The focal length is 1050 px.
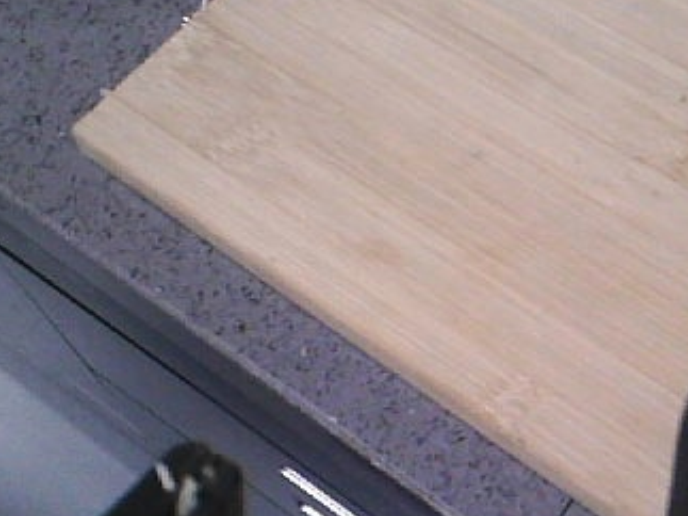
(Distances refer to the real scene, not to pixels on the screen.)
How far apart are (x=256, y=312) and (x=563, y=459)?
0.375ft

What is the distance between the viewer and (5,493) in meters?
1.21

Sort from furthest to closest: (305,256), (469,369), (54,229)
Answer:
(54,229) → (305,256) → (469,369)

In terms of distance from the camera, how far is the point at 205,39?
1.310ft

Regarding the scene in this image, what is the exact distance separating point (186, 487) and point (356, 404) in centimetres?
24.3

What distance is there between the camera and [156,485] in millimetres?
103

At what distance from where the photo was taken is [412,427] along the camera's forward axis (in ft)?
1.11

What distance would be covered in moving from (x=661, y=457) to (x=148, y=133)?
208mm

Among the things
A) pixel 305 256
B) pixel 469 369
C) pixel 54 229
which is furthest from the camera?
pixel 54 229

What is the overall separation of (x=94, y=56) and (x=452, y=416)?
20.3cm

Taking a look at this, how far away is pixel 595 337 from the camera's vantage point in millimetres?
331

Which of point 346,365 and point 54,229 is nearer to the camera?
point 346,365

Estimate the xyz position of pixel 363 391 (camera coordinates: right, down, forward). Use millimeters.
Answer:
(6, 43, 344)

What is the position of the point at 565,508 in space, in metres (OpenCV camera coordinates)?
(0.069, 0.077, 0.323)

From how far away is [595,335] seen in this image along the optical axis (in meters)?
0.33

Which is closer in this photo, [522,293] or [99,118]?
[522,293]

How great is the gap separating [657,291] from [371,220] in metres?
0.10

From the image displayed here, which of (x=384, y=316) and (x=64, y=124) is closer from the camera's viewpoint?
(x=384, y=316)

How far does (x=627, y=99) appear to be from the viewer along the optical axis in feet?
1.22

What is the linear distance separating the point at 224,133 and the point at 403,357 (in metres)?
0.11

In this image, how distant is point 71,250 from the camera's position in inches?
15.43

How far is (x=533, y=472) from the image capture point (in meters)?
0.33

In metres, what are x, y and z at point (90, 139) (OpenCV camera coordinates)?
(-0.090, -0.042, 0.382)
